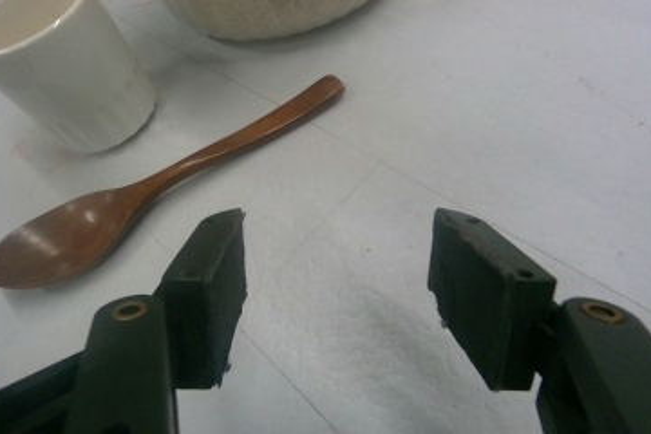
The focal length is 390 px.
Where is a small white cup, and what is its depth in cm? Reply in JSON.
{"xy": [46, 47], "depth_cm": 16.5}
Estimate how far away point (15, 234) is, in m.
0.185
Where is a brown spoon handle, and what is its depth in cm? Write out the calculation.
Pixel: (324, 93)
Edges: (137, 198), (342, 83)
Size in the image = √((342 − 137)² + (198 − 83)²) = 235 px
Actual size ≈ 11.6 cm
Distance = focal length × actual size / size in the image = 390 × 11.6 / 235 = 19.3 cm
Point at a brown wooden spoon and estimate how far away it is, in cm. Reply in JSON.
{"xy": [62, 243], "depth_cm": 17.9}
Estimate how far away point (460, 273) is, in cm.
8.4
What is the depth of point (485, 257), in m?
0.075
